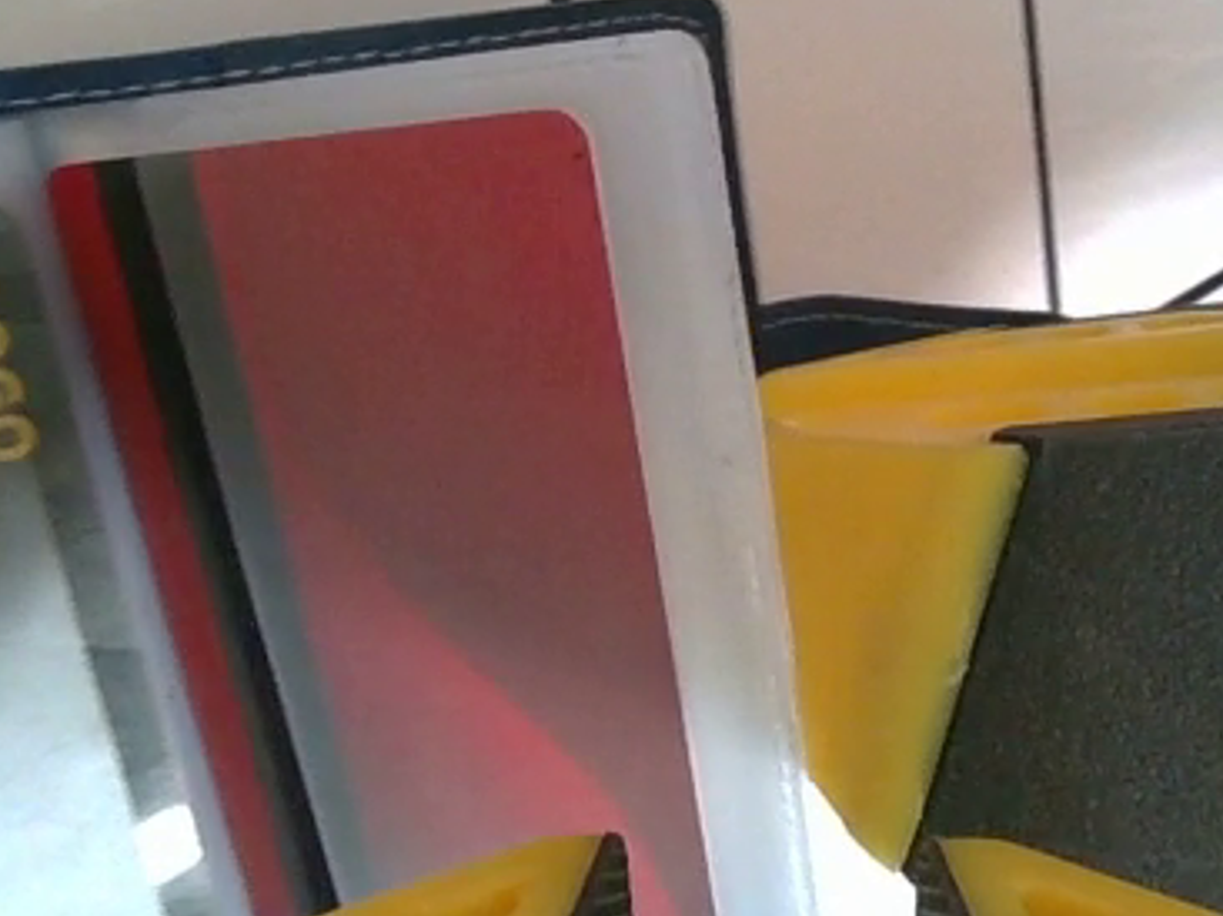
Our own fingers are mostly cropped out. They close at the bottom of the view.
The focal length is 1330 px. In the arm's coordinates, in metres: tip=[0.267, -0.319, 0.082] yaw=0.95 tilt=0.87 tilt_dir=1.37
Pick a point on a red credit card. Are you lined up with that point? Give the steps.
Red credit card: at (329, 523)
Where the gripper would land if it went straight down: (378, 713)
Error right in the picture ≈ -0.005 m
Error up in the picture ≈ 0.020 m
Picture right, in the arm's axes = (cos(yaw), sin(yaw)) = (cos(0.95), sin(0.95)) = (0.582, 0.813)
Picture up, in the arm's axes = (-sin(yaw), cos(yaw)) = (-0.813, 0.582)
Move = error right · picture right + error up · picture up = -0.005 · (0.582, 0.813) + 0.020 · (-0.813, 0.582) = (-0.019, 0.008) m
New position = tip + move = (0.267, -0.319) + (-0.019, 0.008) = (0.248, -0.311) m
Distance to move = √((-0.019)² + 0.008²) = 0.021 m
Lined up (within 0.02 m)? 0.021 ≥ 0.02, so no
